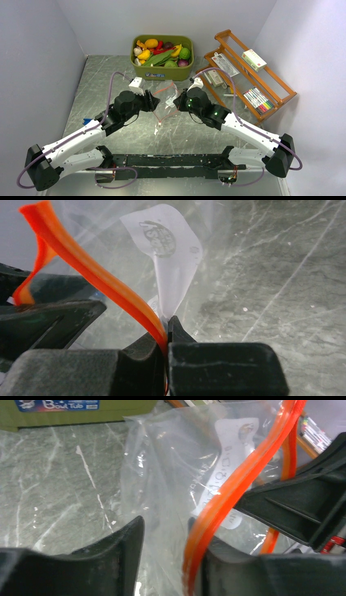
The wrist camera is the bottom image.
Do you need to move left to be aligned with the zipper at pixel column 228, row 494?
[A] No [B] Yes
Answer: A
